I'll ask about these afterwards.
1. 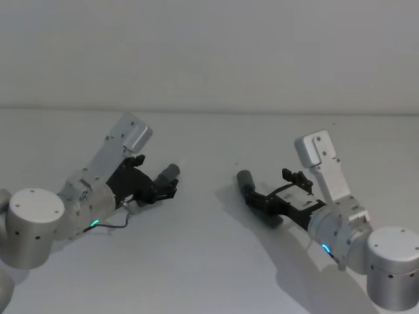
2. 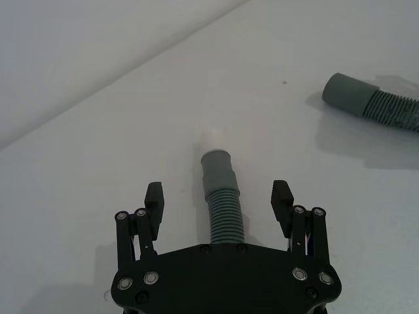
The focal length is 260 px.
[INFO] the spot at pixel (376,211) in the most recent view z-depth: 18.4cm
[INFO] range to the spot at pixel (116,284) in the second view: 9.3cm
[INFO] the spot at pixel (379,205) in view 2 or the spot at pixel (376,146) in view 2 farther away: the spot at pixel (376,146) in view 2
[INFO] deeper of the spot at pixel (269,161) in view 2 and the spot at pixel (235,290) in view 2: the spot at pixel (269,161) in view 2
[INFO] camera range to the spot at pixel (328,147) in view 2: 22.2cm
